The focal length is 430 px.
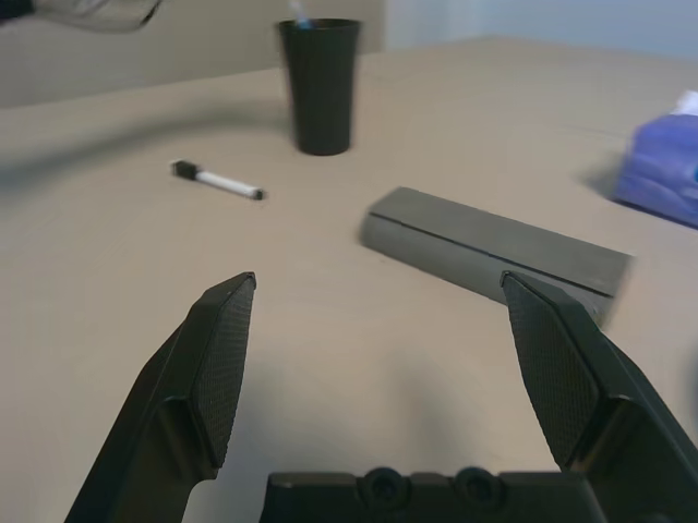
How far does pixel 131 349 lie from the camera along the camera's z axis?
0.231 metres

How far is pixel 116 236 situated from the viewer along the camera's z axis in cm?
32.3

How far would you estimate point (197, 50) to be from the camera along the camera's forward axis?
3.453ft

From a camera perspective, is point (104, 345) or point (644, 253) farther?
point (644, 253)

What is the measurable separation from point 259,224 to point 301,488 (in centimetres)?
28.4

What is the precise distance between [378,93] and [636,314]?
523 mm

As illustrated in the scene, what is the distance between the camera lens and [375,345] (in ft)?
0.755

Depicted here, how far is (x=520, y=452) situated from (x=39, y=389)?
0.742ft

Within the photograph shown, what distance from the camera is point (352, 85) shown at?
1.410 feet

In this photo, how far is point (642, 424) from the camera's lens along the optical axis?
7.3 cm

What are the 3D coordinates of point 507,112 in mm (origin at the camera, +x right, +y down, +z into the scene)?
(219, -197, 566)

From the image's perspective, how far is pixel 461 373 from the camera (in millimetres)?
215

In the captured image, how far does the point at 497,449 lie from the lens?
0.598 feet

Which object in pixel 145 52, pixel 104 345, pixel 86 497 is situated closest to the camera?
pixel 86 497

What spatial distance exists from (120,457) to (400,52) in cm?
104.3

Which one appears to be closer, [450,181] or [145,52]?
[450,181]

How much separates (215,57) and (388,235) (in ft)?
3.306

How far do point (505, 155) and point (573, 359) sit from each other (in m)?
0.392

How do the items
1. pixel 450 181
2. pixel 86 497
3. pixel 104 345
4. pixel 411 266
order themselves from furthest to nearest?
pixel 450 181 → pixel 411 266 → pixel 104 345 → pixel 86 497

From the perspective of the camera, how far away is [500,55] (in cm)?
94.9

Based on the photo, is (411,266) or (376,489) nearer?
(376,489)

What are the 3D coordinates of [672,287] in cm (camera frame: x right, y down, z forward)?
(20.6, 1.6, 26.5)

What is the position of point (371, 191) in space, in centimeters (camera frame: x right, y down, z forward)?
(2.6, -6.1, 37.6)
